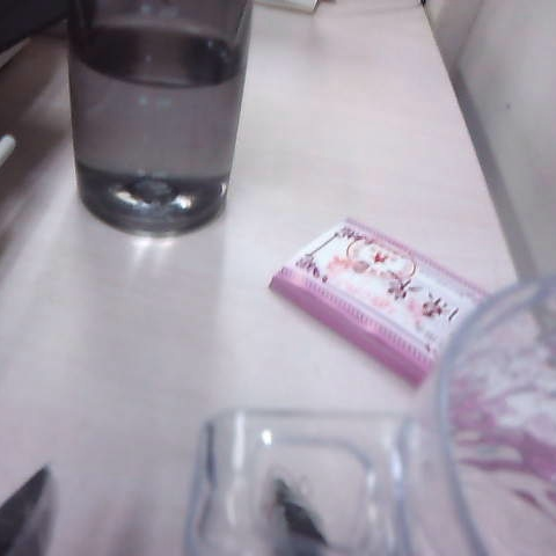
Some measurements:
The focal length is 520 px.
Jaw opening for the pink packet, in cm? That'd be about 6.5 centimeters.
What's the camera's distance to the pink packet, in cm? 21.0 centimeters from the camera.
